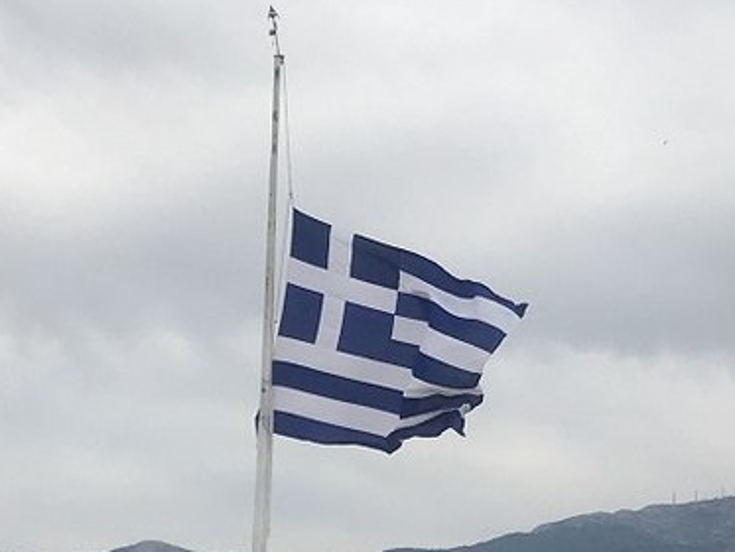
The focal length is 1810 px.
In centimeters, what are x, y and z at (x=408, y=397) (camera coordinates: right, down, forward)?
(59, 173, 2572)

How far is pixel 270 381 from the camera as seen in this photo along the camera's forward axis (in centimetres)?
2450

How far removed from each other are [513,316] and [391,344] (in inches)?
86.6

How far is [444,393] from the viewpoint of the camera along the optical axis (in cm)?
2604

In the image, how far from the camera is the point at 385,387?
25153mm

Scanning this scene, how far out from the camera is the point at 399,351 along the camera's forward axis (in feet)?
83.4

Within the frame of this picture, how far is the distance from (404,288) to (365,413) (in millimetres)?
1912

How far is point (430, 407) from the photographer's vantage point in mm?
25940

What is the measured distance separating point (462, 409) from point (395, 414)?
1.43 m

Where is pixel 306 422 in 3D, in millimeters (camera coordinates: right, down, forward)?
(-833, 2002, 24594)

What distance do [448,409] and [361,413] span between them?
1.66 m

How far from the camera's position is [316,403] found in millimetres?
24674

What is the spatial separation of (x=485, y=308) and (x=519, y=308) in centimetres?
66

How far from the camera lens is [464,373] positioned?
2607 centimetres

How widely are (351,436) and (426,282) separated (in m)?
2.53

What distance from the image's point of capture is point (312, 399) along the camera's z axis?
2464 cm

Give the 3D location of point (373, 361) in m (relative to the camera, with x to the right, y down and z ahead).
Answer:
(0.08, 1.19, 25.14)

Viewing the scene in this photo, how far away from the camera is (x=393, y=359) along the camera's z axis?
25.3m
